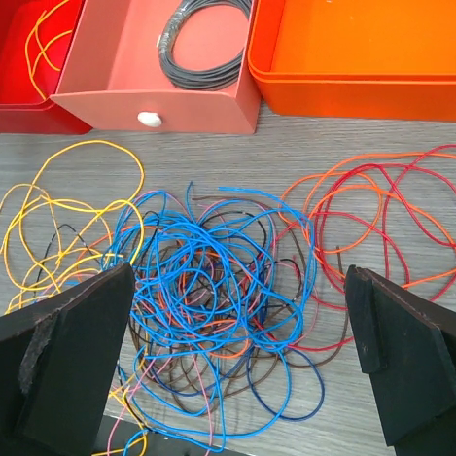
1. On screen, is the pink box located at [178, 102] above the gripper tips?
yes
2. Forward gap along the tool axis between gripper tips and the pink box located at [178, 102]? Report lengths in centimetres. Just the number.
19.9
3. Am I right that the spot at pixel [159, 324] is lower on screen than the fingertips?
yes
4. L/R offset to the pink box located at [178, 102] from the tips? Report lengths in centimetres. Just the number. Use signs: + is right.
-5.4
